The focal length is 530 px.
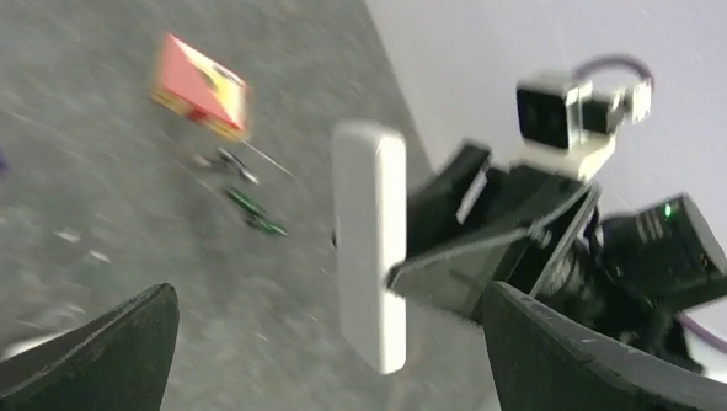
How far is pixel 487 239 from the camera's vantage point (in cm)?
28.1

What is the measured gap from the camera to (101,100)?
41.8cm

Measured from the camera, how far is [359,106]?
748 mm

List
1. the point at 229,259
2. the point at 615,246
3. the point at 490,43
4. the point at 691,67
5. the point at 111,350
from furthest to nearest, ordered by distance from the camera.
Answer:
the point at 490,43
the point at 691,67
the point at 229,259
the point at 615,246
the point at 111,350

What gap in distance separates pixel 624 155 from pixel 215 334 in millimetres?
612

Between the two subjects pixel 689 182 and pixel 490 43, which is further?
pixel 490 43

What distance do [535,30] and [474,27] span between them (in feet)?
0.307

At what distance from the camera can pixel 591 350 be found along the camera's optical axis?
3.76 inches

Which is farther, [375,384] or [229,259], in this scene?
[375,384]

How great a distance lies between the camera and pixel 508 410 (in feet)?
0.414

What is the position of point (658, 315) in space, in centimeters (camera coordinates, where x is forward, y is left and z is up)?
(35.9, -19.5, -7.3)

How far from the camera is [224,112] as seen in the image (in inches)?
19.52

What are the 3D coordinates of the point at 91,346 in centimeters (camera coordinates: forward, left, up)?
(9.3, 5.0, -2.6)

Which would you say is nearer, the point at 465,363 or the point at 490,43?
the point at 465,363

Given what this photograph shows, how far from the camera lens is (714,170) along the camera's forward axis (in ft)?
2.329

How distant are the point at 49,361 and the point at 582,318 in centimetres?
34.1

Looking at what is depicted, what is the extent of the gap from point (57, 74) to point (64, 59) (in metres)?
0.017

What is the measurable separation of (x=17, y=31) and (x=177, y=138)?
0.142 meters

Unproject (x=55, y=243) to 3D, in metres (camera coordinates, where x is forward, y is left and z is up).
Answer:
(0.351, 0.211, -0.026)

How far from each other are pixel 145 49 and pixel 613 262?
0.418m

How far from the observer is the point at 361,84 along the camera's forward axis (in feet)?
2.520

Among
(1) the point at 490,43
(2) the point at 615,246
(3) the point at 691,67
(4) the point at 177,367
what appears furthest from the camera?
(1) the point at 490,43

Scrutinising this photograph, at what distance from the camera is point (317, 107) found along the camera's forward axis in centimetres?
66.2
